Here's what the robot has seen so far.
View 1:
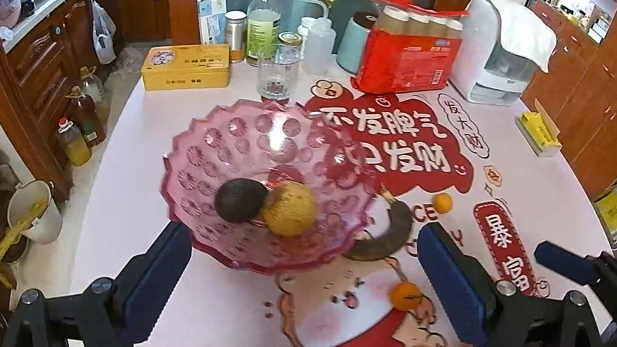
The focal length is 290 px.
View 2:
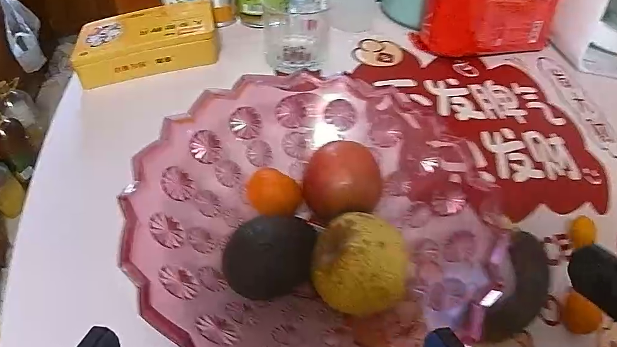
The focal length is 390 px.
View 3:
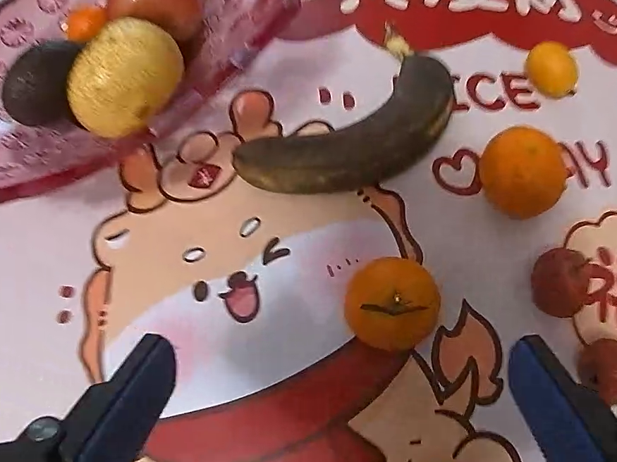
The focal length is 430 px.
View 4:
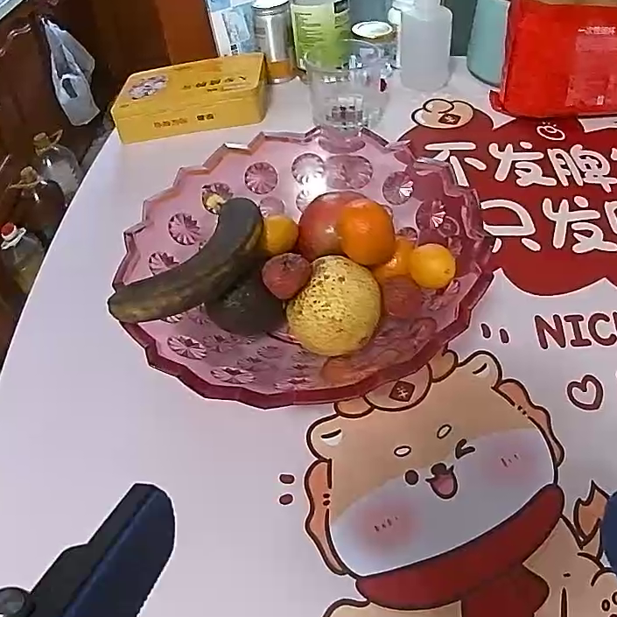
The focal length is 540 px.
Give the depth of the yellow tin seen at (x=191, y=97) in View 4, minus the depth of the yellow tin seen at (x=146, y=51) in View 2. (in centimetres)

12.2 centimeters

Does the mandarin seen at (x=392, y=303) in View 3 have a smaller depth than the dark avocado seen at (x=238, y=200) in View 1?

yes

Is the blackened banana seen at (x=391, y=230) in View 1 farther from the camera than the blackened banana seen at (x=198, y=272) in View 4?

yes

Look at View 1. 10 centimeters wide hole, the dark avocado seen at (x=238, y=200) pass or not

yes

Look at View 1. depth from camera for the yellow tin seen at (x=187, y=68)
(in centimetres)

53.1 centimeters

